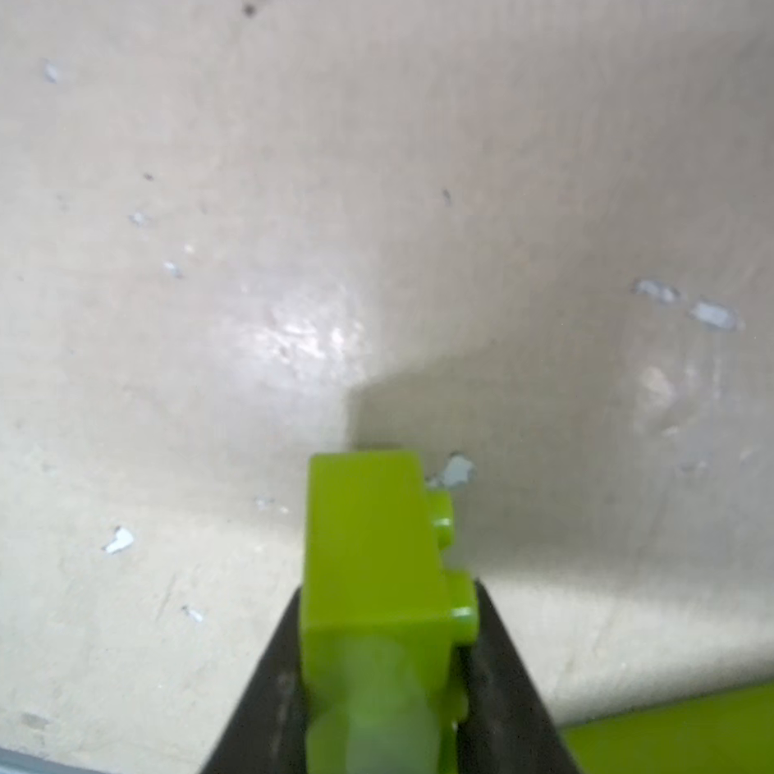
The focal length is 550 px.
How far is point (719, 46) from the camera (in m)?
0.078
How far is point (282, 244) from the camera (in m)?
0.099
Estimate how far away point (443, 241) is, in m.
0.094
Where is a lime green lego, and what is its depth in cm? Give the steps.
Pixel: (390, 615)
Opposite edges: (299, 628), (478, 628)
Apparent span = 478 - 299 = 179 px
Real span ≈ 2.3 cm
Depth = focal length * real span / apparent span = 550 * 2.3 / 179 = 7.1 cm
